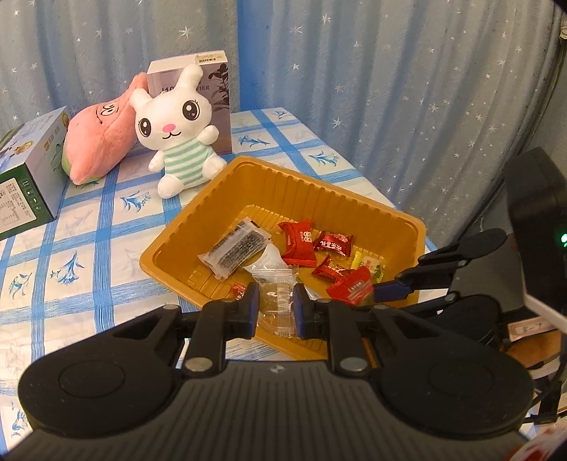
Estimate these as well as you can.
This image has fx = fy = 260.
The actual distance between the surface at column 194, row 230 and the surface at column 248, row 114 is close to 43 centimetres.
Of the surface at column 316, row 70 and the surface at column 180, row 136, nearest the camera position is the surface at column 180, row 136.
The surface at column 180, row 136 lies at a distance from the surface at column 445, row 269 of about 36 centimetres.
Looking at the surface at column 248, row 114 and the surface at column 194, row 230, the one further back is the surface at column 248, row 114.
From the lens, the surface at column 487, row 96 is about 66 centimetres away.
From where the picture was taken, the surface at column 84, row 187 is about 41 centimetres away.
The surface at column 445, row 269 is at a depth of 17 centimetres.
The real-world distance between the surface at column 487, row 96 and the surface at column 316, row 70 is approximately 69 centimetres.
